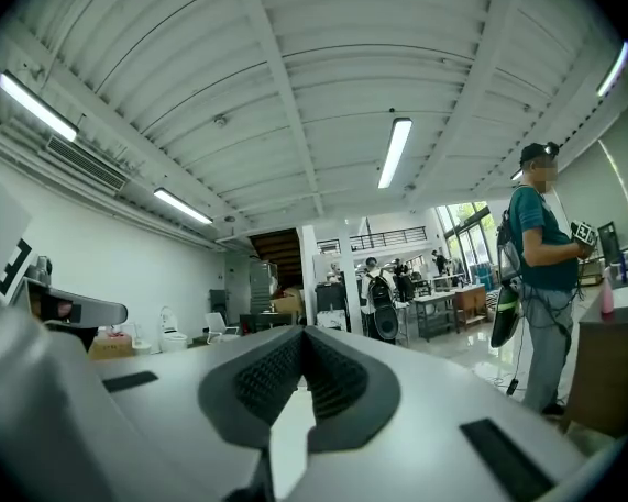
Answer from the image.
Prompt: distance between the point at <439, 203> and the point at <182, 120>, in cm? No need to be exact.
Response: ~454 cm.

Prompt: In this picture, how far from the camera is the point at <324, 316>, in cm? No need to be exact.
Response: ~258 cm.

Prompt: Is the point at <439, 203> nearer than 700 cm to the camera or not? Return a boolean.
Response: True

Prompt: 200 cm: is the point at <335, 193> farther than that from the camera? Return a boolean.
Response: True

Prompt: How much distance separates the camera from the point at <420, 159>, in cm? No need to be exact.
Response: ~207 cm.

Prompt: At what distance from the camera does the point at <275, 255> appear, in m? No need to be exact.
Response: ~4.36 m.

